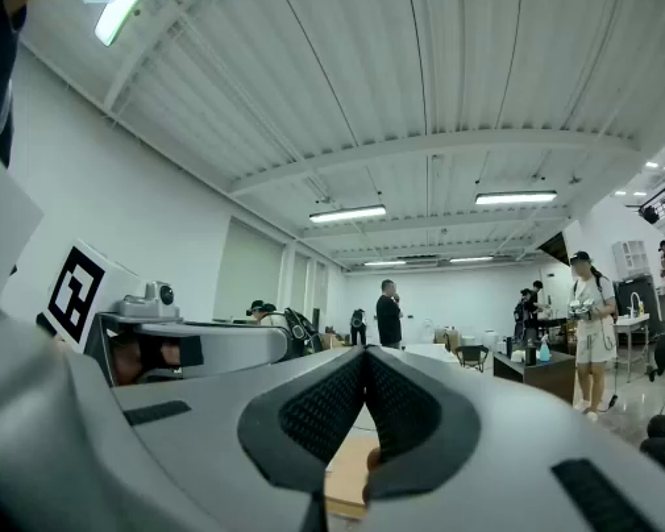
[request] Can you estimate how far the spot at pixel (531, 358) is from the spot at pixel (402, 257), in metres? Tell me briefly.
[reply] 4.04 metres or so.
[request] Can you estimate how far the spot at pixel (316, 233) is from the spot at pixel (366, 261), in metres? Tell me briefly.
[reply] 1.63 metres or so.
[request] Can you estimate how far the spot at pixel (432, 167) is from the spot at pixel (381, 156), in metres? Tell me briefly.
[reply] 0.78 metres or so.
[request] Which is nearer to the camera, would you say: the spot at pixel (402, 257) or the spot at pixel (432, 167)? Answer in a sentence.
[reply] The spot at pixel (432, 167) sits closer.
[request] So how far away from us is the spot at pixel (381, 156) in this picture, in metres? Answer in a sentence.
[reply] It's 1.73 metres away.
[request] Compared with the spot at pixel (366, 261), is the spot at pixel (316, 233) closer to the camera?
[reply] yes
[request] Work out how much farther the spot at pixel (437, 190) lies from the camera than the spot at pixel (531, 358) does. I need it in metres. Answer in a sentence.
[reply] My estimate is 1.49 metres.
